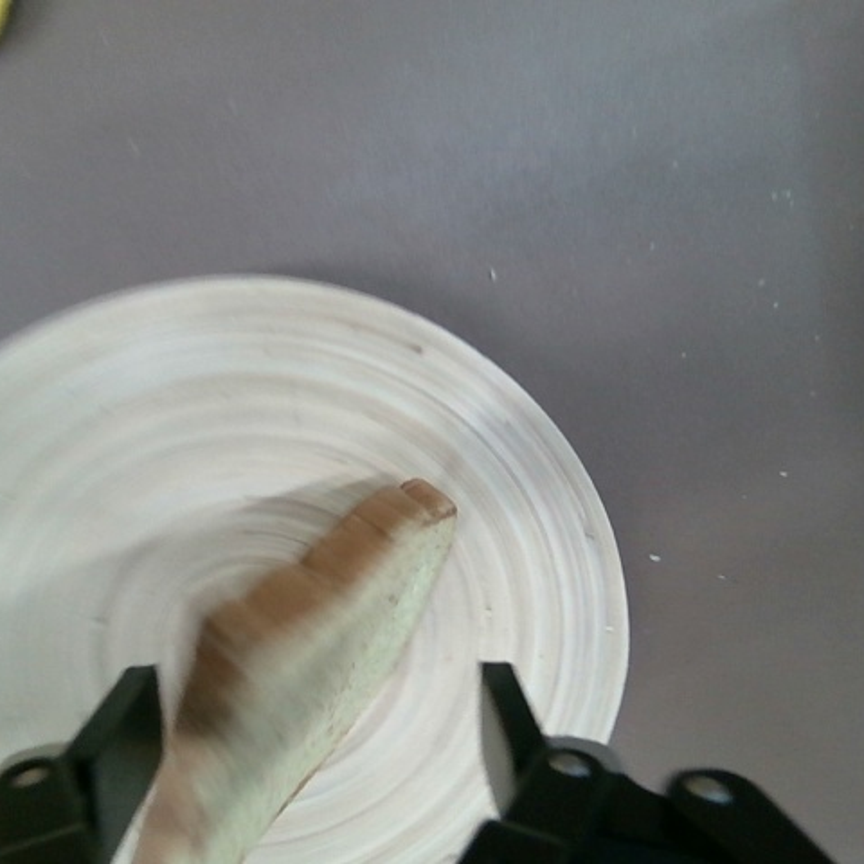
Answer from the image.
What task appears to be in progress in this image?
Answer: The gripper appears to be picking up or placing a piece of bread on a plate.
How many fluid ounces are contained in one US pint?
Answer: 16 US fluid ounces
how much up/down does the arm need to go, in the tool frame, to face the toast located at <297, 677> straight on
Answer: 0.2 cm up
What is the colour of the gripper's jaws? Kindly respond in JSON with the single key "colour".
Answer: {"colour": "black"}
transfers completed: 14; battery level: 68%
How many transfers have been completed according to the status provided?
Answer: According to the status, 14 transfers have been completed.
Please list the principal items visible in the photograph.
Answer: Bread, a round plate, gripper jaws, a table surface
